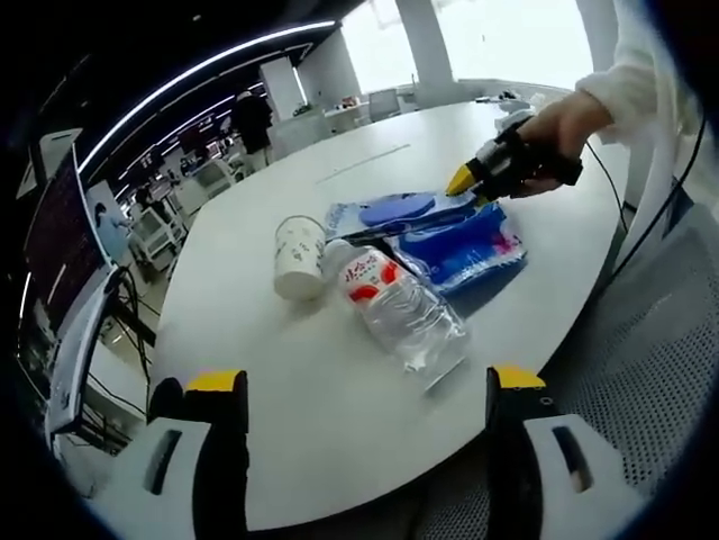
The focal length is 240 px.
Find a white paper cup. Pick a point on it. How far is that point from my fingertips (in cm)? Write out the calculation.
Where the fingertips would meet: pixel (362, 359), depth ≈ 12.4 cm
White paper cup: pixel (300, 235), depth ≈ 25.0 cm
Forward = object depth - fingertip depth = 25.0 - 12.4 = 12.6 cm
Right of the fingertips ≈ -7.0 cm
Down from the fingertips ≈ -8.5 cm
Distance = √(forward² + right² + down²) = √(12.6² + (-7.0)² + (-8.5)²) = 16.7 cm
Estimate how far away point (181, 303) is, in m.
0.348
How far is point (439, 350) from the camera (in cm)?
14.9
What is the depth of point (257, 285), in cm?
31.8
